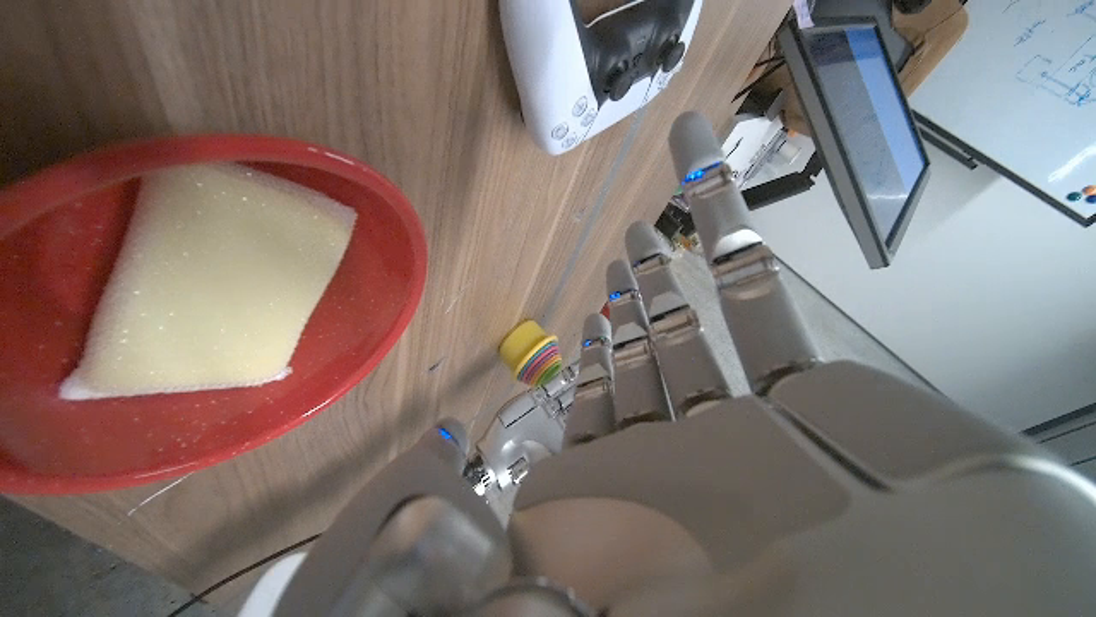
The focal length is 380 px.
Q1. To tow the white game controller over to the pale sponge, which way should the robot drag it, left or right?
A1. left

Q2. To put a marker next to the pale sponge on the side farthest from the white game controller, should it go on the right or left of the pale sponge in the photo?
A2. left

